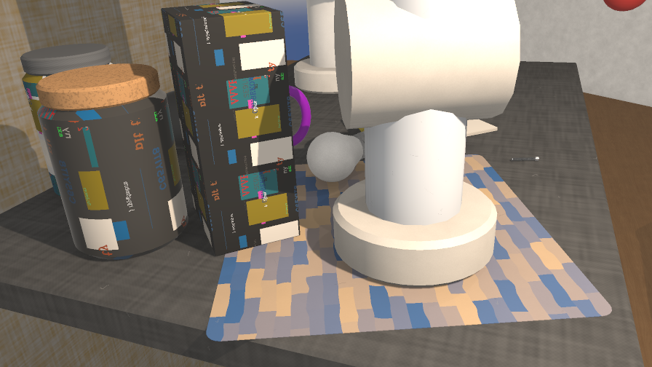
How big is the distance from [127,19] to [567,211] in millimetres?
756

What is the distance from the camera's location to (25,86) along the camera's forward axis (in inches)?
17.92

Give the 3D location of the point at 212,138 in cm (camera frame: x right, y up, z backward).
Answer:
(-7.7, 3.1, -36.0)

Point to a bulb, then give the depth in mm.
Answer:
(335, 155), 479 mm

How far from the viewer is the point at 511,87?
0.31 meters

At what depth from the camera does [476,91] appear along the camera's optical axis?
12.21 inches

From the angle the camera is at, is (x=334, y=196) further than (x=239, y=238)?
Yes

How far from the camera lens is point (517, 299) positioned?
33.2 cm

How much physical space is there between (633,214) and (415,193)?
2.15 m

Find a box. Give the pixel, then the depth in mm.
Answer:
(235, 120), 361 mm

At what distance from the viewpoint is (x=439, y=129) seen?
327 mm

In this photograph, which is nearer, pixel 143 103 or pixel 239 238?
pixel 143 103

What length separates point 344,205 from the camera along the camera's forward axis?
1.260ft

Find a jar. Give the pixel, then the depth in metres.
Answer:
[113, 158], 0.361 metres

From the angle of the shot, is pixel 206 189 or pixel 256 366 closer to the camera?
pixel 256 366

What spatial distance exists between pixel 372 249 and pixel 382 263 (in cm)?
1.1

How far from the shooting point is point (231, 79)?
0.35 metres

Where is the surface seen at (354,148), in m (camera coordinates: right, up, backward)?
(0.027, 0.033, -0.495)

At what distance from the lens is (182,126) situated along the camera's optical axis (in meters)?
0.43

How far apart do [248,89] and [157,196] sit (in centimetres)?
10.8
